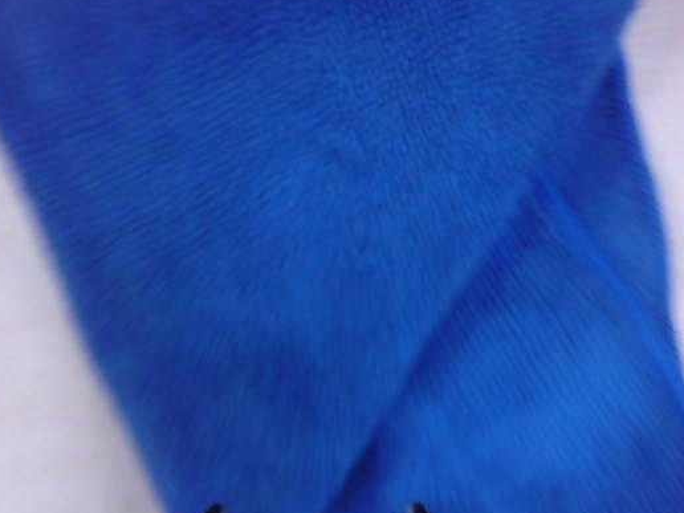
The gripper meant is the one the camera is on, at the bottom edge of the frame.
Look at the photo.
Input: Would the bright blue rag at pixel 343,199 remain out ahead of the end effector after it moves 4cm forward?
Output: Yes.
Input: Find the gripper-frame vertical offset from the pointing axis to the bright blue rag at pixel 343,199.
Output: Up by 2.2cm.
